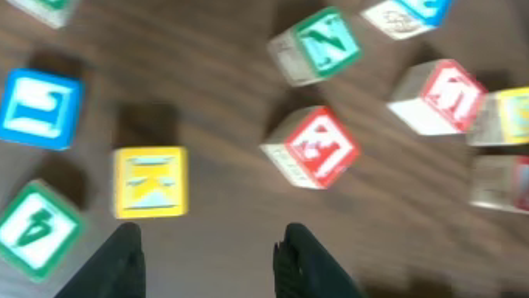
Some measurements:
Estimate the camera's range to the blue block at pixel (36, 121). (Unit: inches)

It's roughly 8.4 in from the lens.

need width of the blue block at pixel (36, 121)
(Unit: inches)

Roughly 1.2 in.

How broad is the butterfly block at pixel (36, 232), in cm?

That'd be about 3.0 cm.

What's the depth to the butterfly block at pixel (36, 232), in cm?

Looks like 20.7 cm.

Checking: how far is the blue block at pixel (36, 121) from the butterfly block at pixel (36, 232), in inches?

Roughly 1.8 in.

